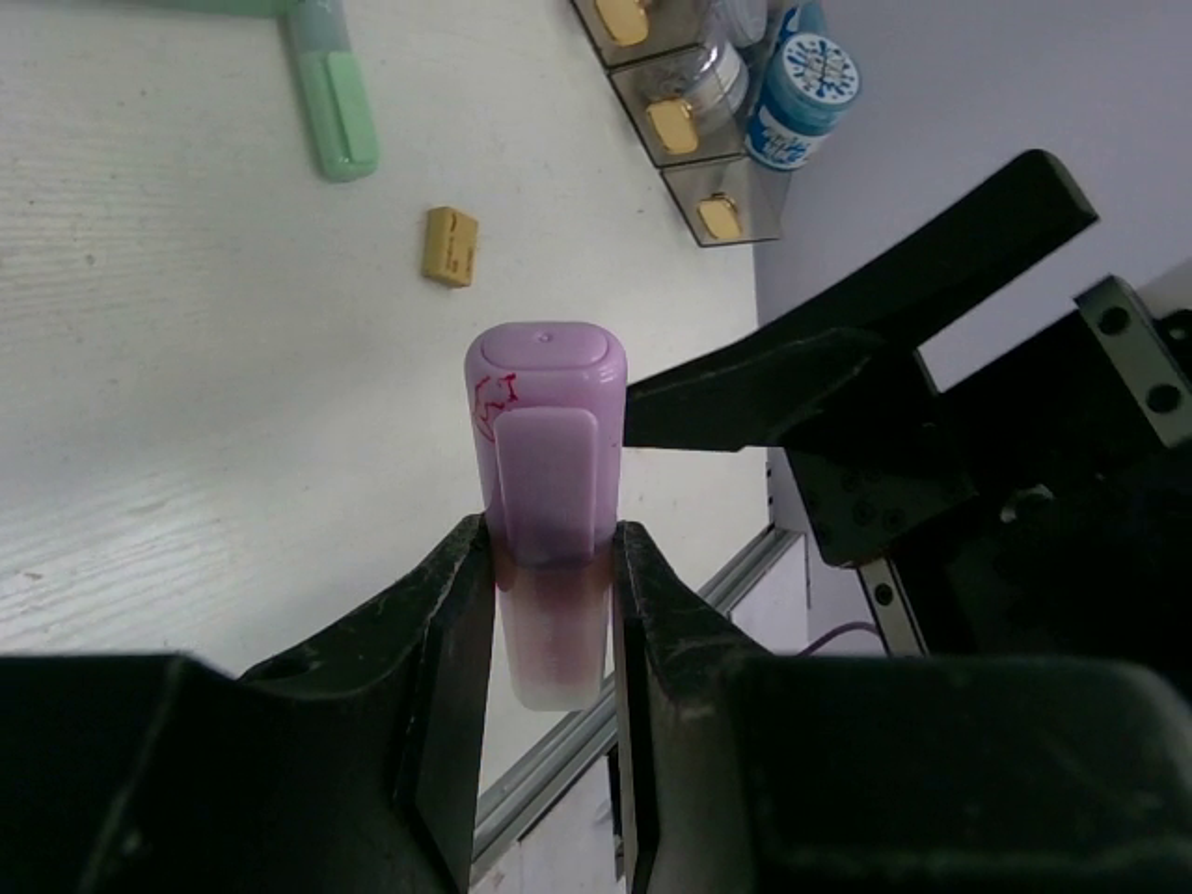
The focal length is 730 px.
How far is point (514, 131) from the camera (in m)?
0.388
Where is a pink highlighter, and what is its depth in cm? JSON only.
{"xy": [544, 380], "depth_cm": 10.3}
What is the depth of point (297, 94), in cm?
28.3
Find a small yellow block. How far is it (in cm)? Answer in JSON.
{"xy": [449, 259], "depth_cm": 33.8}
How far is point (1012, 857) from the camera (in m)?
0.029
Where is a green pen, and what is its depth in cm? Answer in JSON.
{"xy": [328, 66], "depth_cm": 27.6}
